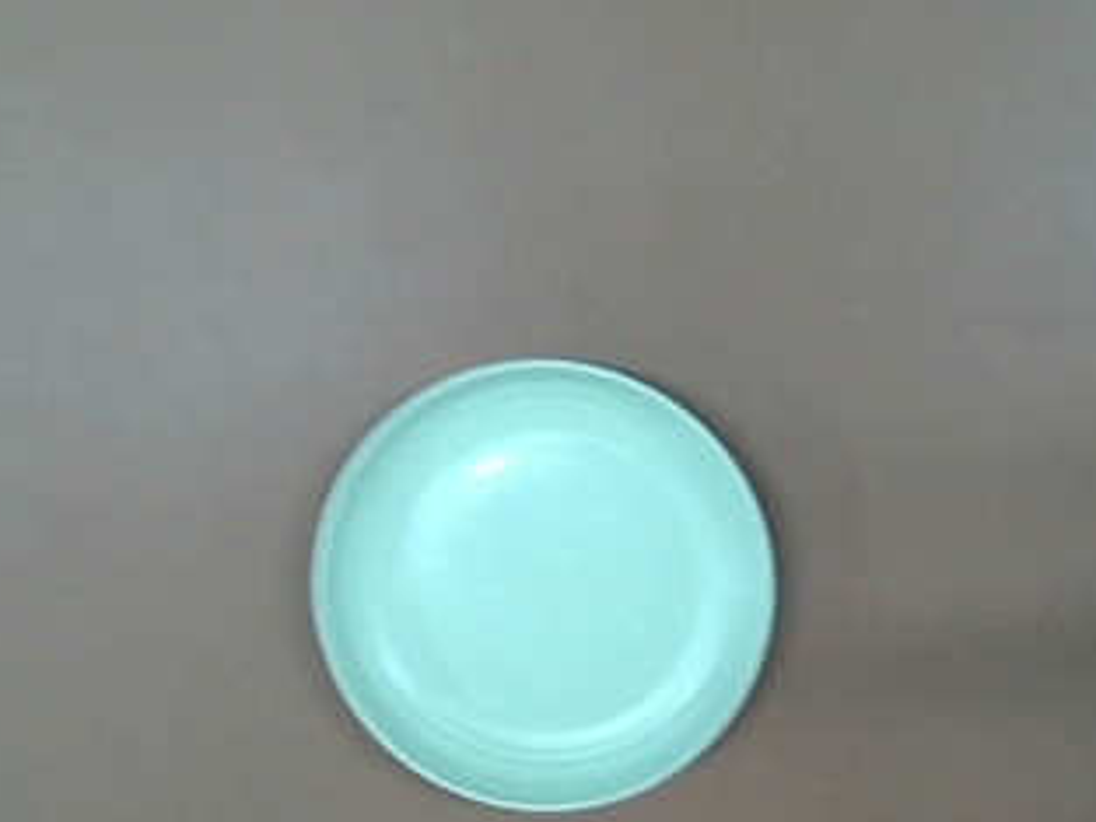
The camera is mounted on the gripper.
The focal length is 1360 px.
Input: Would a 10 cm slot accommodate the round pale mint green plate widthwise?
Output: no
